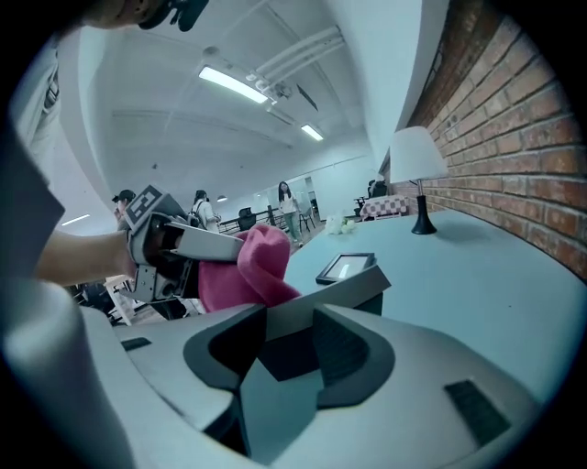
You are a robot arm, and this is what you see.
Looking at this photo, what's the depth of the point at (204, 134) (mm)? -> I'd say 2478 millimetres.
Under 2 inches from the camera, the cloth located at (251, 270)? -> no
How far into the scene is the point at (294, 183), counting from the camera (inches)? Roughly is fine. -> Estimated at 187 inches.
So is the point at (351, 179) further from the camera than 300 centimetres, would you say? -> yes
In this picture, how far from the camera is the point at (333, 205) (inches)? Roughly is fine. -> Looks like 176 inches.
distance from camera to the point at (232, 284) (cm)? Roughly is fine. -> It's about 13 centimetres away.
